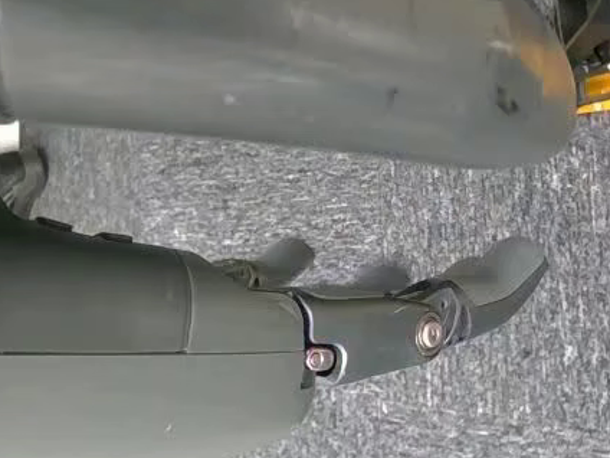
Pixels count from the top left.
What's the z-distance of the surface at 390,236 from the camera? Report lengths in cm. Approx. 75.3 centimetres
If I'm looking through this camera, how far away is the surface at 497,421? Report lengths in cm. Approx. 67.2 centimetres
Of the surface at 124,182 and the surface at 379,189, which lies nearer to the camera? The surface at 379,189
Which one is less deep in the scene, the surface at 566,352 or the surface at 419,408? The surface at 566,352
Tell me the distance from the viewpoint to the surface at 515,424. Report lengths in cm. Approx. 65.9 centimetres
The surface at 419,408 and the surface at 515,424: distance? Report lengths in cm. Approx. 12.2 centimetres
